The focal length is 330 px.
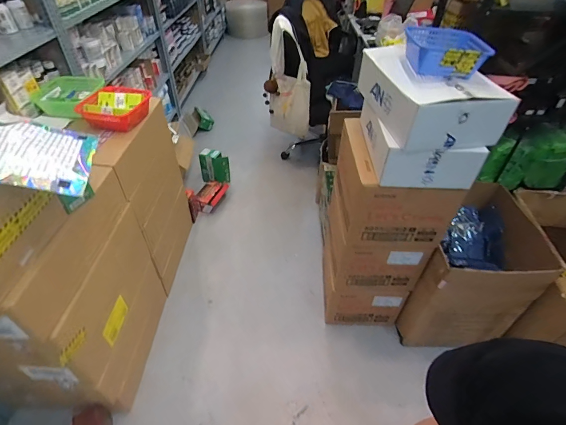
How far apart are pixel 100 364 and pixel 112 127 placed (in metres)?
0.81

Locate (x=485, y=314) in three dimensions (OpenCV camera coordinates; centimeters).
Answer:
(78.2, 39.2, 126.4)

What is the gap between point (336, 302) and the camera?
4.677ft

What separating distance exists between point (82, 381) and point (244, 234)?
44.17 inches

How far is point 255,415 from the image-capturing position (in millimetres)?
1264

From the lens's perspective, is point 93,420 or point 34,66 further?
point 34,66

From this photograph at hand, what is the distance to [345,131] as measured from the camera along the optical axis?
1.21 m

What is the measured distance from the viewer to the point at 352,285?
1345 mm

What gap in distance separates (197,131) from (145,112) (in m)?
1.54

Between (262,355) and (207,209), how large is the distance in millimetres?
969

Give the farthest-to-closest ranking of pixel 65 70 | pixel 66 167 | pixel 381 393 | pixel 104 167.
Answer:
pixel 65 70 → pixel 381 393 → pixel 104 167 → pixel 66 167

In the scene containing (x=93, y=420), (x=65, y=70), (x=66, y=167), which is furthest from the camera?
(x=65, y=70)

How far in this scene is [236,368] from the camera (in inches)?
54.68

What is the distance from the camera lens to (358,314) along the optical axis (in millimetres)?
1486

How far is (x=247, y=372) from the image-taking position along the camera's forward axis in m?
1.38

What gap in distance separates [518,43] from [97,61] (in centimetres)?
194.9

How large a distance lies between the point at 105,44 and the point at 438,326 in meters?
2.31

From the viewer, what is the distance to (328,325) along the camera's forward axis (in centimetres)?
152.4

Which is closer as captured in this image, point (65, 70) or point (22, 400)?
point (22, 400)

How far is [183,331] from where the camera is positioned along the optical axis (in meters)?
1.49

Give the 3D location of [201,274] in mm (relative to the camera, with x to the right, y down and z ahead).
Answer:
(-425, 327, 1715)

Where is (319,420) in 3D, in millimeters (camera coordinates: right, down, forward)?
(142, 808, 1269)

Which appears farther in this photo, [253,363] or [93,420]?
[253,363]
